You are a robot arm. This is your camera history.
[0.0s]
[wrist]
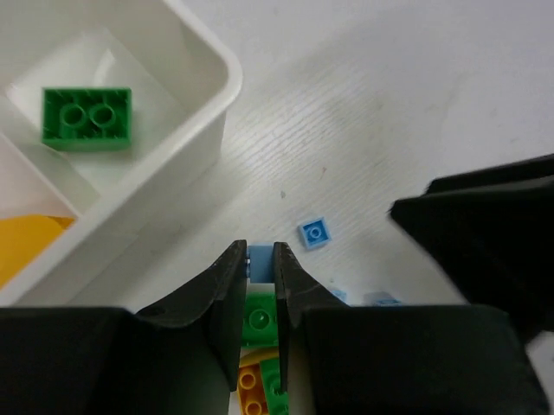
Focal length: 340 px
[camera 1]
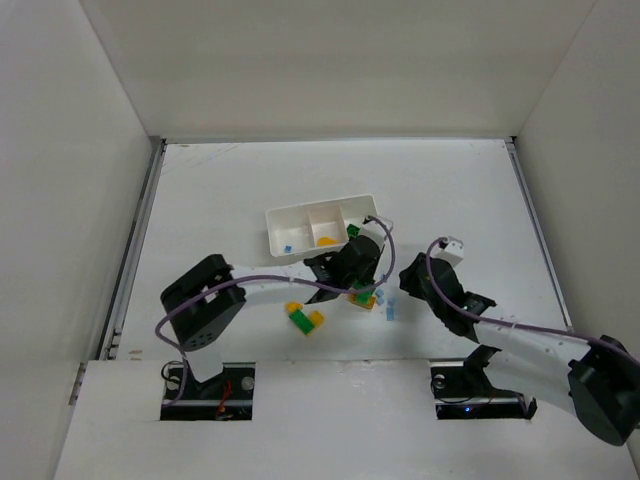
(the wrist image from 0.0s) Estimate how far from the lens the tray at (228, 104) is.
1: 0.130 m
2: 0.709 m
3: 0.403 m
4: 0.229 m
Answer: 1: 0.130 m
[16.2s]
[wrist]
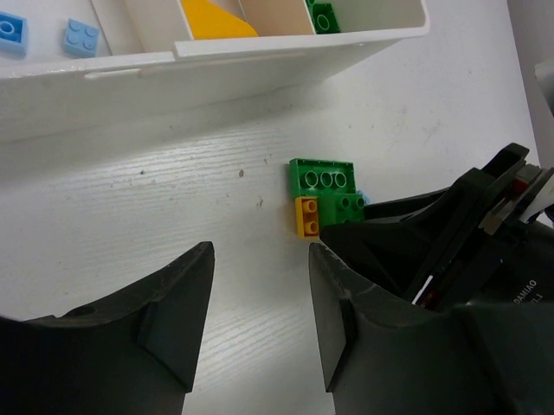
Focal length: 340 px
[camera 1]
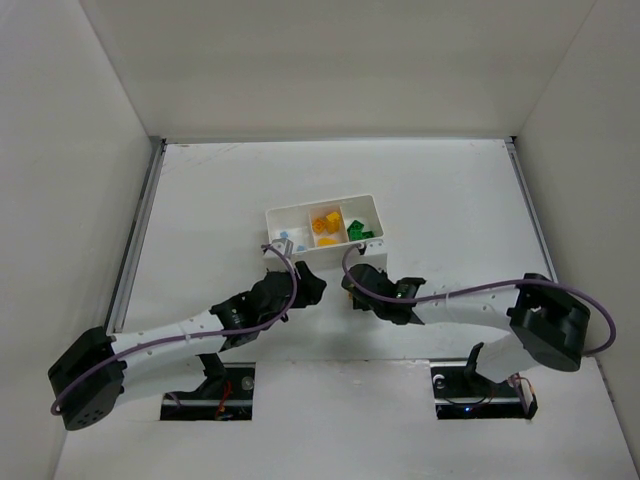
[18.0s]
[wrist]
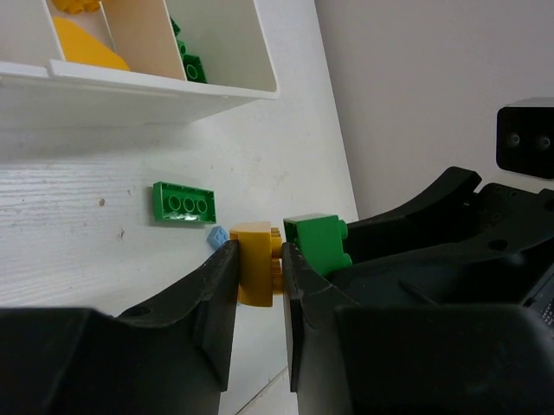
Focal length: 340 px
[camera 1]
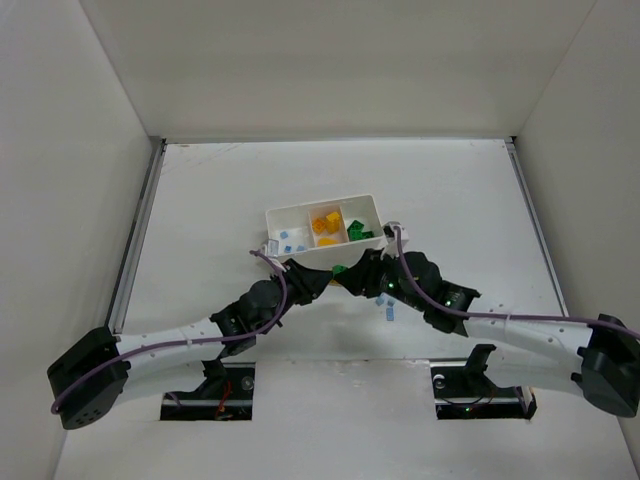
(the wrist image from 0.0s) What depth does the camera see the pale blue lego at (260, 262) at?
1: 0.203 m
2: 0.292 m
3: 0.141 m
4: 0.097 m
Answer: 3: 0.141 m
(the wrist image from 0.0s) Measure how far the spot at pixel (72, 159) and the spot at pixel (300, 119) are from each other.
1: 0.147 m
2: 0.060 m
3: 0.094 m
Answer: 1: 0.147 m
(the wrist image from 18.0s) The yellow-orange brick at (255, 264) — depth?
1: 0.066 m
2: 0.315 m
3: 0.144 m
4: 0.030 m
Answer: 3: 0.144 m
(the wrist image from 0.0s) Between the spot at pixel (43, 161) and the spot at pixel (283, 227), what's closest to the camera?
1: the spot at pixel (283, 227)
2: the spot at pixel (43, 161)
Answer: 2: the spot at pixel (43, 161)
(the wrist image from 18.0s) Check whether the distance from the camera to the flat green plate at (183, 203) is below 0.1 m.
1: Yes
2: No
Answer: 2: No
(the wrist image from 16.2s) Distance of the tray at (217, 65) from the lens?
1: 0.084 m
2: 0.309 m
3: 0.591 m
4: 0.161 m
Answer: 4: 0.161 m
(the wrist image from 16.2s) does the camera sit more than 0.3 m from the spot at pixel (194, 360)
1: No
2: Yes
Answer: 1: No
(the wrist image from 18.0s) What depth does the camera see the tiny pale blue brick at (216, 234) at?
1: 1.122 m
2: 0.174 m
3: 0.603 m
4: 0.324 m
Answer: 4: 0.324 m
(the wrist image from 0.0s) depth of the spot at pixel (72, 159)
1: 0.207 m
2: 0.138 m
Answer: 1: 0.207 m
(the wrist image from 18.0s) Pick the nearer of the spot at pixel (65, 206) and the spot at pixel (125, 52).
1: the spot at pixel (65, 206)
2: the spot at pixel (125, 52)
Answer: 1: the spot at pixel (65, 206)
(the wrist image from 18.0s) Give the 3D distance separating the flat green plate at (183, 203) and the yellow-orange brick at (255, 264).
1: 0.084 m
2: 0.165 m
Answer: 2: 0.165 m
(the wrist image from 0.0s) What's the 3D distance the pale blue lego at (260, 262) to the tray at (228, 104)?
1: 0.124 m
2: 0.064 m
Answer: 2: 0.064 m
